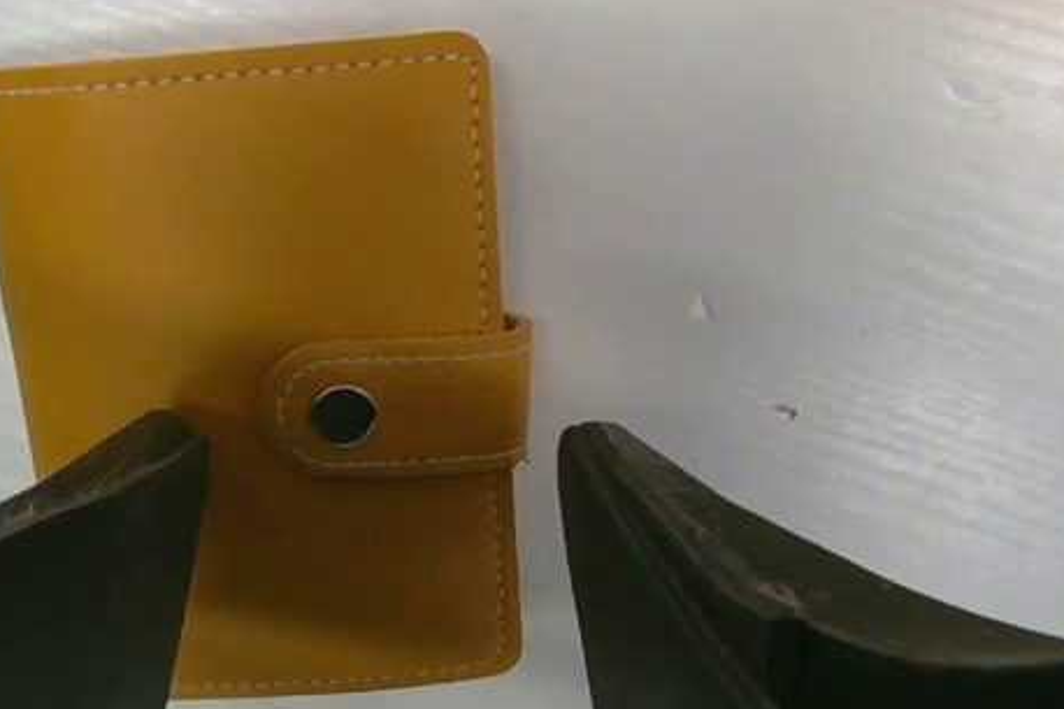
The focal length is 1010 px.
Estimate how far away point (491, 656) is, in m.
0.17
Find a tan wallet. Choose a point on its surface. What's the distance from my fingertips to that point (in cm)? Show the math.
Where the fingertips would meet: pixel (379, 442), depth: about 14.9 cm
Tan wallet: pixel (242, 194), depth: about 14.4 cm
Forward = object depth - fingertip depth = 14.4 - 14.9 = -0.5 cm
Right of the fingertips: about -2.0 cm
Down from the fingertips: about -3.6 cm
Straight-line distance = sqrt(forward^2 + right^2 + down^2) = sqrt((-0.5)^2 + (-2.0)^2 + (-3.6)^2) = 4.1 cm
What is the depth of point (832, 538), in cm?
17.6
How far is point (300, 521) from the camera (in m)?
0.16
